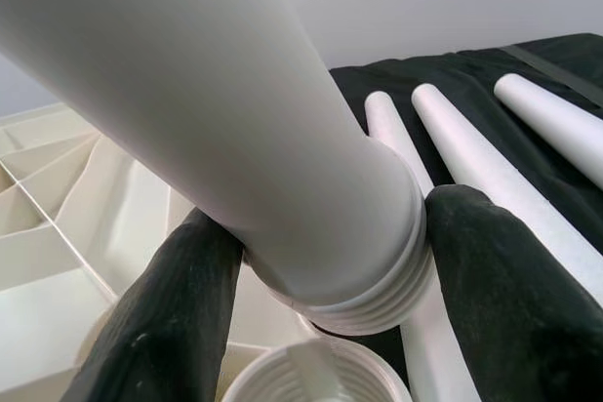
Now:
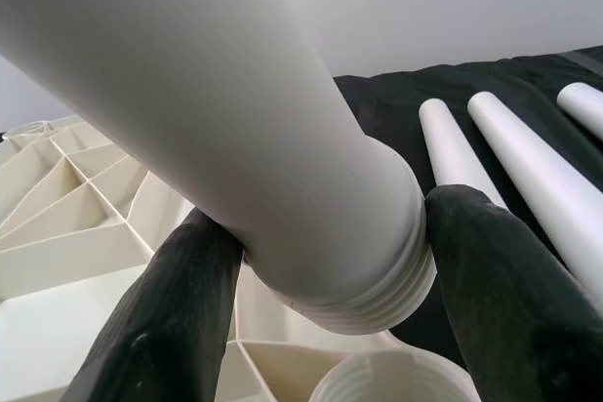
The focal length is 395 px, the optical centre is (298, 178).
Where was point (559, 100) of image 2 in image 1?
[496, 90]
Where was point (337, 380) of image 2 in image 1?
[256, 376]
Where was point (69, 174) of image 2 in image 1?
[0, 175]
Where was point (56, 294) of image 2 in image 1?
out of view
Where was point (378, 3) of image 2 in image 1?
out of view
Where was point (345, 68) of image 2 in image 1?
hidden
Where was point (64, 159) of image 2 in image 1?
out of view
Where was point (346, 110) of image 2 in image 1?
on the gripper
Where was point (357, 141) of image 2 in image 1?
on the gripper
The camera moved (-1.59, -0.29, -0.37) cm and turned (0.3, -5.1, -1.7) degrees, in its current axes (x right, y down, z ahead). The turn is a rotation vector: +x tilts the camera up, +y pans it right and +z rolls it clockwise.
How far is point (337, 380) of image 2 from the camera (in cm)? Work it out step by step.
Match in image 1: (256, 376)
Lens distortion: small
With the camera's turn undone = (256, 376) rotated by (-0.3, 5.1, 1.7) degrees = (285, 377)
Shift in x = 285 - 337 = -52 px
Pixels from centre = 285 - 298 = -13 px
Depth = (focal length × move right - pixels from centre × move ahead) / shift = (395 × (-1.59) - (-13) × (-0.37)) / (-52) = (-628.05 - 4.81) / (-52) = -632.86 / (-52) = 12.2 cm
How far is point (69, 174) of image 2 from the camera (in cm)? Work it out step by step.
Match in image 1: (0, 175)
Lens distortion: small
With the camera's turn undone = (0, 175) rotated by (-0.3, 5.1, 1.7) degrees = (52, 169)
Shift in x = 52 - 69 = -17 px
Pixels from centre = 52 - 298 = -246 px
Depth = (focal length × move right - pixels from centre × move ahead) / shift = (395 × (-1.59) - (-246) × (-0.37)) / (-17) = (-628.05 - 91.02) / (-17) = -719.07 / (-17) = 42.3 cm
